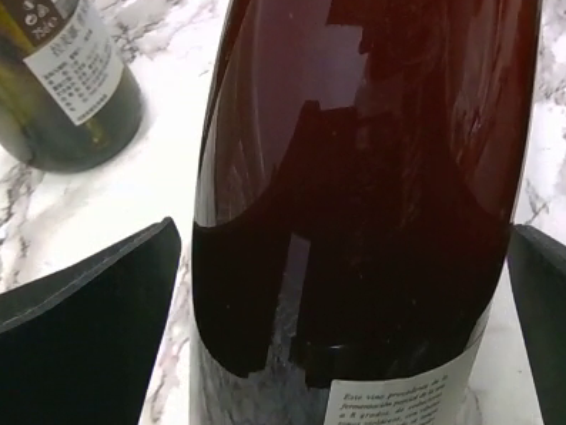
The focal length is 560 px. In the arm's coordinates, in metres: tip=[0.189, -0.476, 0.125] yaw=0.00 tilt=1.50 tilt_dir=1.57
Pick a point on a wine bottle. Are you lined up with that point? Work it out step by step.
Wine bottle: pixel (364, 143)
Spot straight below the gripper: (341, 238)
Offset right in the picture ≈ 0.008 m
Offset up in the picture ≈ -0.013 m (measured parallel to the ground, though from here the point appears above the landing spot)
Picture right, in the arm's axes = (cos(yaw), sin(yaw)) = (cos(0.00), sin(0.00)) = (1.000, 0.000)
Picture up, in the arm's axes = (-sin(yaw), cos(yaw)) = (0.000, 1.000)
Move = offset right × picture right + offset up × picture up = 0.008 × (1.000, 0.000) + (-0.013) × (0.000, 1.000) = (0.008, -0.013) m
New position = tip + move = (0.189, -0.476) + (0.008, -0.013) = (0.197, -0.489) m
Distance to move = √(0.008² + (-0.013)²) = 0.015 m
Lined up (within 0.02 m)? 0.015 < 0.02, so yes
